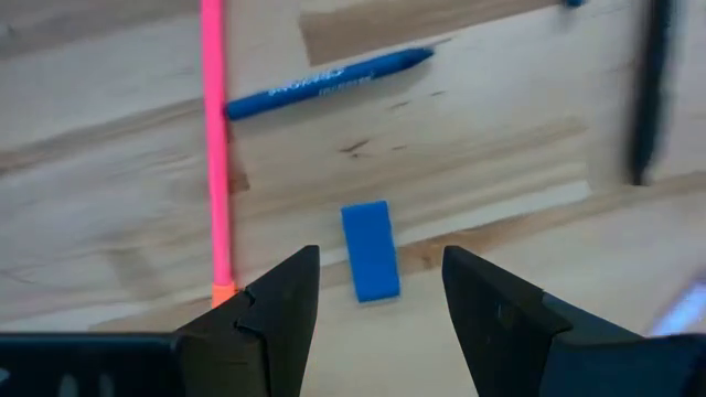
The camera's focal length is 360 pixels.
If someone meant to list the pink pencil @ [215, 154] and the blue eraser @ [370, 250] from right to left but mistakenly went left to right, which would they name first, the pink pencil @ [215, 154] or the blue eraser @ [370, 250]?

The pink pencil.

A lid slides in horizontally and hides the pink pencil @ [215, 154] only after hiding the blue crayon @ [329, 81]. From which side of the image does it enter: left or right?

Right.

